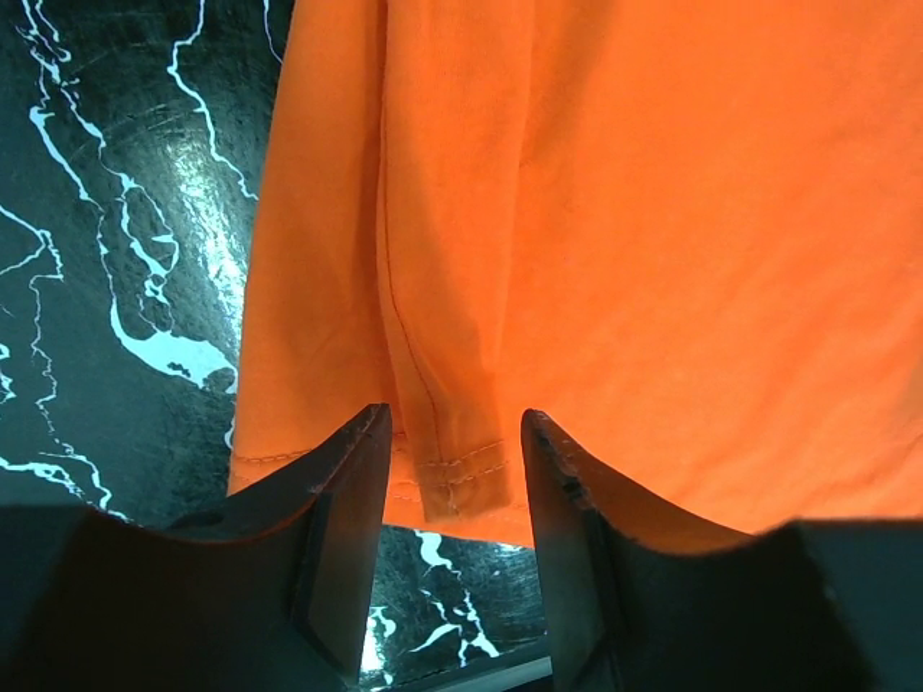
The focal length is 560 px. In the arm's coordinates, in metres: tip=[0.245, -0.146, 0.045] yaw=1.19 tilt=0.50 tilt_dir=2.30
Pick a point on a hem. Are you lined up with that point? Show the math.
Hem: pixel (460, 467)
Spot straight below the gripper: (442, 392)
Gap right in the image ≈ 0.006 m
Gap up in the image ≈ -0.025 m
Image right, in the arm's axes = (cos(yaw), sin(yaw)) = (cos(1.19), sin(1.19)) = (0.372, 0.928)
Image up, in the arm's axes = (-sin(yaw), cos(yaw)) = (-0.928, 0.372)
Move = gap right × image right + gap up × image up = 0.006 × (0.372, 0.928) + (-0.025) × (-0.928, 0.372) = (0.025, -0.004) m
Target = tip + move = (0.245, -0.146) + (0.025, -0.004) = (0.270, -0.150) m
Length of the move = √(0.025² + (-0.004)²) = 0.025 m
Lined up (within 0.02 m)? 0.025 ≥ 0.02, so no
